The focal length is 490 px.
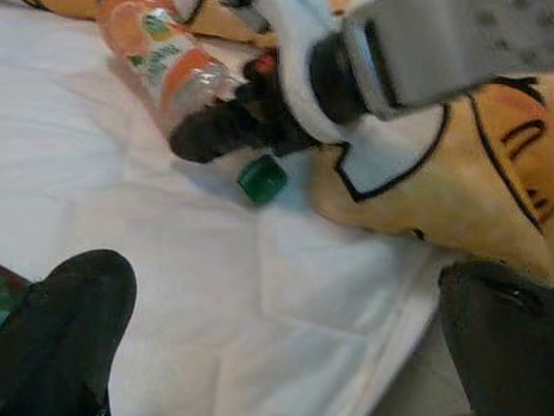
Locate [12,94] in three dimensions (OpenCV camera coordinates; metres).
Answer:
(-0.187, -0.080, 0.340)

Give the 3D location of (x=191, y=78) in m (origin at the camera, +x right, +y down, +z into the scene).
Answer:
(-0.054, -0.080, 0.309)

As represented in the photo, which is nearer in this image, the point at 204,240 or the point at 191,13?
the point at 204,240

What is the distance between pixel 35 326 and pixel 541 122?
392 millimetres

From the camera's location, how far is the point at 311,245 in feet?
1.02

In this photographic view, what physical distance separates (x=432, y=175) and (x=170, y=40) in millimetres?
194

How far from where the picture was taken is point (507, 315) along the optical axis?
0.08 metres

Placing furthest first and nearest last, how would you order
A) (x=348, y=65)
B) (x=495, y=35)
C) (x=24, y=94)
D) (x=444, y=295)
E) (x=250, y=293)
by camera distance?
1. (x=24, y=94)
2. (x=250, y=293)
3. (x=348, y=65)
4. (x=495, y=35)
5. (x=444, y=295)

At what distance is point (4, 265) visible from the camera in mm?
256

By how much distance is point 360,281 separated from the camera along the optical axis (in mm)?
313

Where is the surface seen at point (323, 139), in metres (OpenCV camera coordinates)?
(0.023, -0.035, 0.261)

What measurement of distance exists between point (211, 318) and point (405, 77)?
0.16m

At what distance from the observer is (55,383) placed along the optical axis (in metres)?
0.06

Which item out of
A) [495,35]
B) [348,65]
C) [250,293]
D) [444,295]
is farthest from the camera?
[250,293]

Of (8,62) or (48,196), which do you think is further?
(8,62)

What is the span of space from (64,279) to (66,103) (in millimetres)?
297

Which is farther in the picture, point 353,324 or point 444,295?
point 353,324

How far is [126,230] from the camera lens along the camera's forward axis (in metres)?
0.28

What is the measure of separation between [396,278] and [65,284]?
277mm

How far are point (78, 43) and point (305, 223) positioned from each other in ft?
0.77

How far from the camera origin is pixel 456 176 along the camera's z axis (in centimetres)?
33.7

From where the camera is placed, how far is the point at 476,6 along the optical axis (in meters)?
0.19

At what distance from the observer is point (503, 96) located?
14.38 inches
